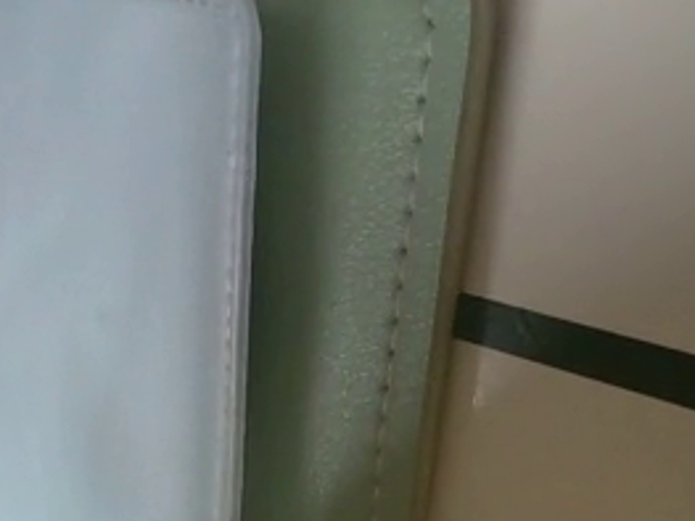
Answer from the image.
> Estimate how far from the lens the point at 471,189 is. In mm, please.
82
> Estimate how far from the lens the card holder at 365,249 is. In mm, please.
85
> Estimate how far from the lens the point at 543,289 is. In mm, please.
80
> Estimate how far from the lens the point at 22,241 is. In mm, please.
105
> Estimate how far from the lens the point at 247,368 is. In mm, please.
94
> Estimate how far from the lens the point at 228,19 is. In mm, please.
83
